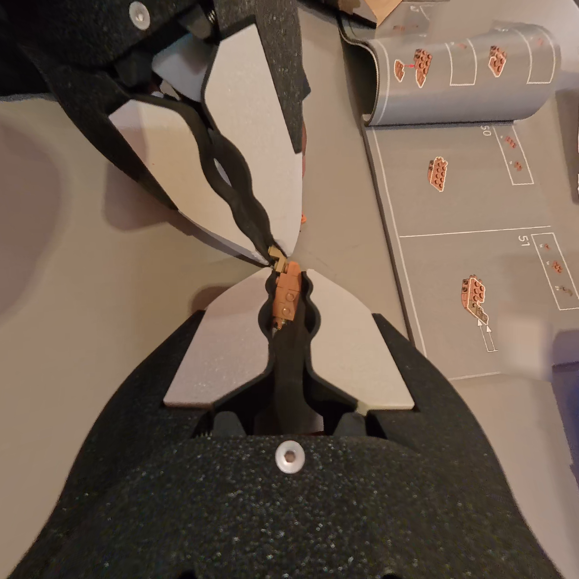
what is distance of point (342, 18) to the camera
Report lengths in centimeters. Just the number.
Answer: 21.4
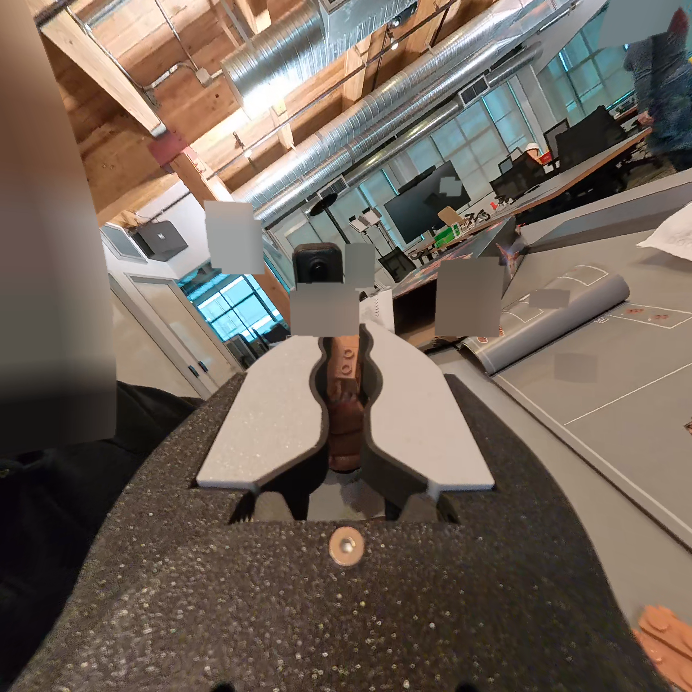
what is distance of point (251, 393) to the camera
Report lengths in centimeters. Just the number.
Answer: 8.6
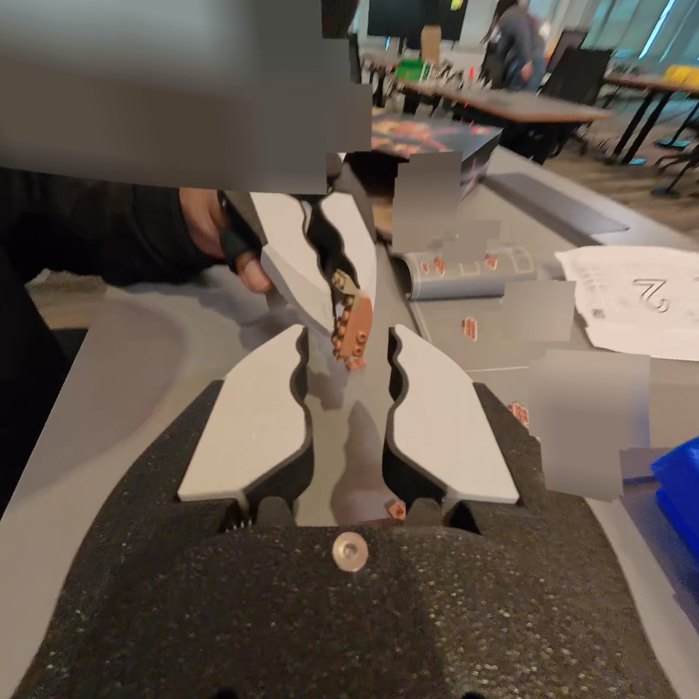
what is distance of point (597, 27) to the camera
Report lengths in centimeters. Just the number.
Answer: 475.3
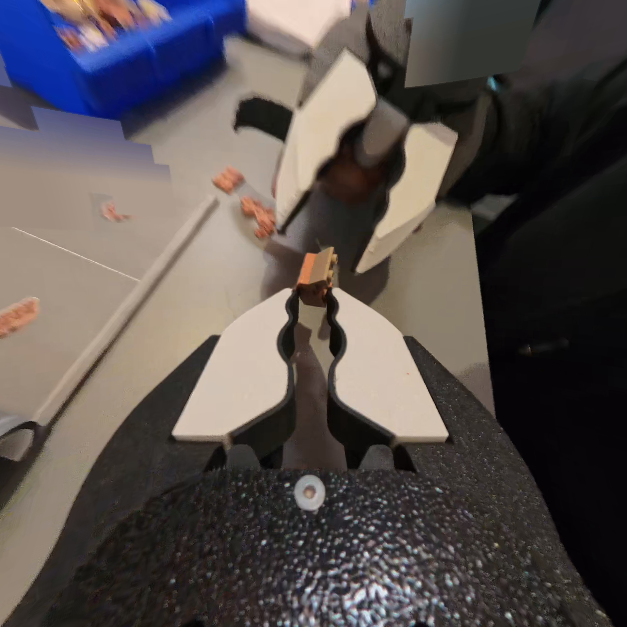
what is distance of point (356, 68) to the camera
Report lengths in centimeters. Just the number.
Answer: 13.2
